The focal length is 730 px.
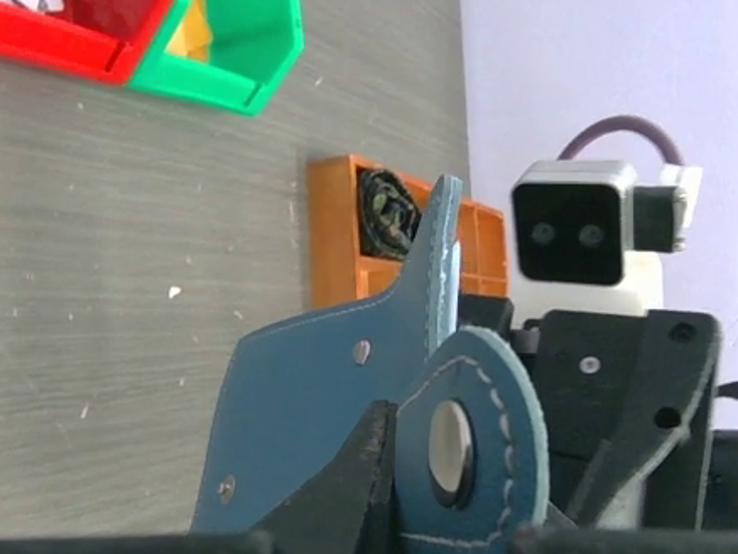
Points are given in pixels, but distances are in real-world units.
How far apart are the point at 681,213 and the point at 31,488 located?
36.8cm

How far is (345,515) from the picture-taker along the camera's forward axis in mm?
86

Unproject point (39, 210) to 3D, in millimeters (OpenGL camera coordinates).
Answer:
(-189, 37, -440)

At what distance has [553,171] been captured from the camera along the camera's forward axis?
0.26 m

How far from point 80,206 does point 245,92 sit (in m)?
0.15

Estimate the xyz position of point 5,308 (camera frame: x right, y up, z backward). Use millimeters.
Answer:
(-198, -18, -416)

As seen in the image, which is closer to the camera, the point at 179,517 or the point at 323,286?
the point at 179,517

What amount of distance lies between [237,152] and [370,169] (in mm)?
124

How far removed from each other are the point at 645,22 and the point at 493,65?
0.654 feet

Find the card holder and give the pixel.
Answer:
(304, 409)

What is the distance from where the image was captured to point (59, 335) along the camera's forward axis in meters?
0.44

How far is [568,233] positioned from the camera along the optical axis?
0.26 meters

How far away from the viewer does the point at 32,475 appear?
41.7cm

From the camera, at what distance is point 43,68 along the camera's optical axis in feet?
1.49

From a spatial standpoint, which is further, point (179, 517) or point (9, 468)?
point (179, 517)

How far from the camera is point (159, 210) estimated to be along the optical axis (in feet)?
1.70

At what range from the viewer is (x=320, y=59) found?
70.2 cm

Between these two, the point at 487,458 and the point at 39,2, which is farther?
the point at 39,2
